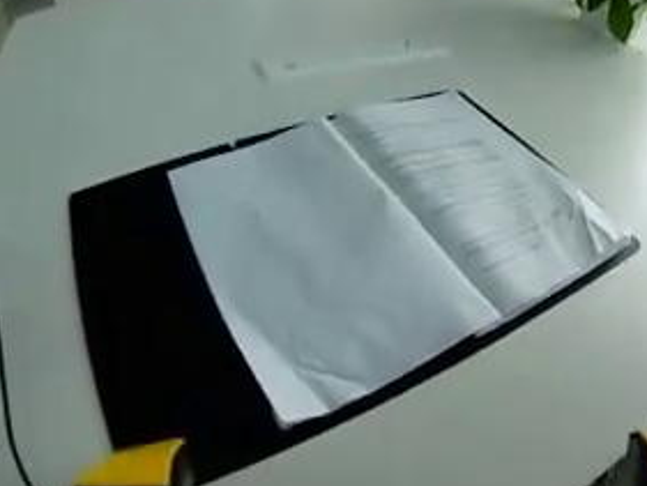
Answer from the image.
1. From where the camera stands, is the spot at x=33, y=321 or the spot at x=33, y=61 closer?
the spot at x=33, y=321
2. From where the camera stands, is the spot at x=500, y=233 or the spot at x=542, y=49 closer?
the spot at x=500, y=233
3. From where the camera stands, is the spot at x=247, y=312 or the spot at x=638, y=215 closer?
the spot at x=247, y=312
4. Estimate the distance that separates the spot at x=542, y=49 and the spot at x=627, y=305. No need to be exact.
22 inches
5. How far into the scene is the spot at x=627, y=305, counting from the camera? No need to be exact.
14 inches
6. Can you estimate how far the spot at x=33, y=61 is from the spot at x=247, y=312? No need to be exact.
26 inches
